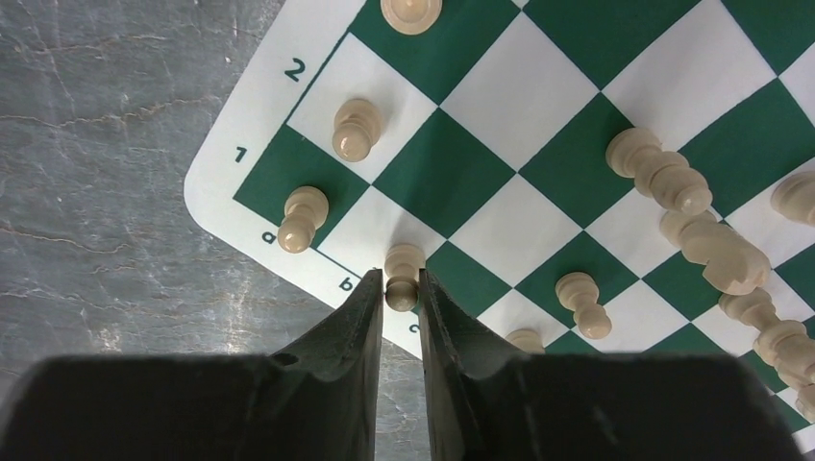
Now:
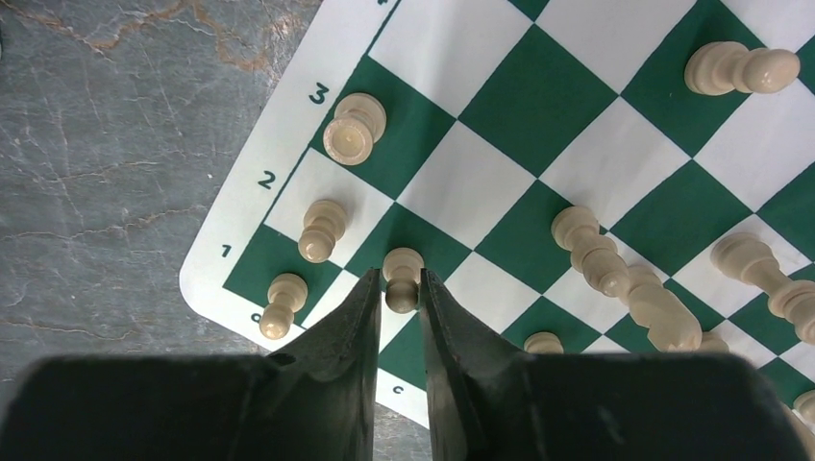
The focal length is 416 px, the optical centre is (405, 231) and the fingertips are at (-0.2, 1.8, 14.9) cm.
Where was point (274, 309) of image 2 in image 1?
[295, 219]
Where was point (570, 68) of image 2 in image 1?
out of view
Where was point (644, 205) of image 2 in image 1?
[714, 129]
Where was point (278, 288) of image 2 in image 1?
[298, 200]
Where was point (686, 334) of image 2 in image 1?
[754, 269]
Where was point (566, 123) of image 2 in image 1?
[644, 24]
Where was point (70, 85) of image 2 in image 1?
out of view
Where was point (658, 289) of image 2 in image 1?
[716, 225]
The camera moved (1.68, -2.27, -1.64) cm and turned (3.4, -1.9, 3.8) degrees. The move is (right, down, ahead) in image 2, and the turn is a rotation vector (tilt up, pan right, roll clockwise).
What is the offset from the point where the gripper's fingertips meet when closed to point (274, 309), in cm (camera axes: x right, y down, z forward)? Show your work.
Match in image 1: (295, 219)
Lens distortion: small
Corrected for the turn = (295, 219) rotated by (-3.4, 1.9, -3.8) degrees = (310, 250)
Disparity in y = 250 - 309 = -59 px
Pixels from centre = 250 - 231 = 19 px
Depth = (focal length · move down - pixels from centre · move ahead) / disparity = (416 · (-2.27) - 19 · (-1.64)) / (-59) = (-944.32 - (-31.16)) / (-59) = -913.16 / (-59) = 15.5 cm
Right of the camera = (x - centre x) · depth / focal length = (274 - 405) · 15.5 / 416 = -4.9 cm
Down from the camera = (y - centre y) · depth / focal length = (309 - 231) · 15.5 / 416 = 2.9 cm
Offset = (right, down, depth) - fingertips = (-4.9, 2.9, 15.5) - (-0.2, 1.8, 14.9) = (-4.7, 1.1, 0.6) cm
Between the fingers? maybe
